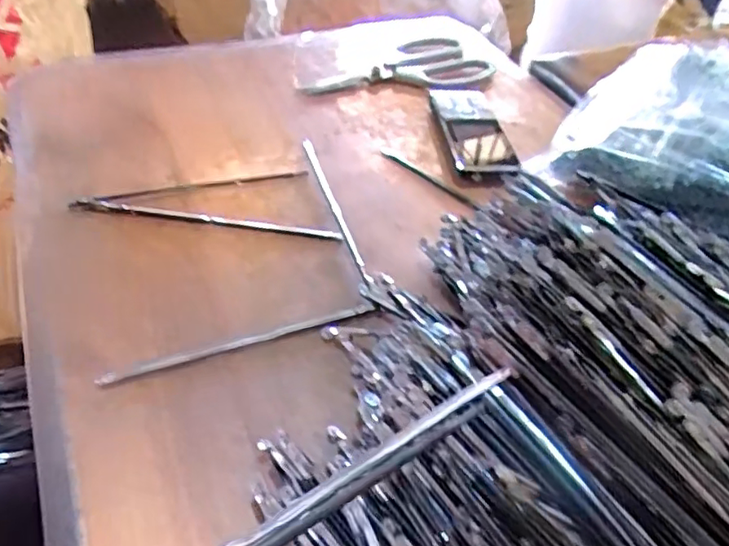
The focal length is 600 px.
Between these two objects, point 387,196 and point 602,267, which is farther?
point 387,196

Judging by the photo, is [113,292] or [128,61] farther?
[128,61]

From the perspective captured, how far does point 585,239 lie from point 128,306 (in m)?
0.26

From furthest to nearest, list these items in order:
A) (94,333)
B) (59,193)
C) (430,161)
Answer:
1. (430,161)
2. (59,193)
3. (94,333)

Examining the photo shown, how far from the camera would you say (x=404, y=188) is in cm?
46.5

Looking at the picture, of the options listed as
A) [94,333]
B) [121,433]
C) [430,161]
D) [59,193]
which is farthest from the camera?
[430,161]

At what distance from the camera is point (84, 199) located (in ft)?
1.35

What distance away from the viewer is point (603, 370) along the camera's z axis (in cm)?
25.1

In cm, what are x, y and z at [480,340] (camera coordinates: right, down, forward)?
(5.1, 2.9, 26.2)

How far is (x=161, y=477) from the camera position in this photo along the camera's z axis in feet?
0.93

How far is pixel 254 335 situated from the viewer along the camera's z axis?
348 mm

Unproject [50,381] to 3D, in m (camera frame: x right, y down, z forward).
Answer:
(-0.165, 0.057, 0.316)

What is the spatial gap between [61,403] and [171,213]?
0.15 meters

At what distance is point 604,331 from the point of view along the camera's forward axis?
25.5 centimetres

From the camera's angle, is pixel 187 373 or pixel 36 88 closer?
pixel 187 373

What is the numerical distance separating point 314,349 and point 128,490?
0.396ft

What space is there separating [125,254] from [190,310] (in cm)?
6.7

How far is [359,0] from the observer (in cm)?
96.4

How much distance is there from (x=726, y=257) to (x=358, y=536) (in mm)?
258

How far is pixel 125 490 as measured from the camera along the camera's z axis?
280 mm

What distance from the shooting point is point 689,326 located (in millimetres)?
259

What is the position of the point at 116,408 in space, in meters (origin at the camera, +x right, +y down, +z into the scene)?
(-0.128, 0.070, 0.310)

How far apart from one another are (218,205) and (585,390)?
11.05 inches
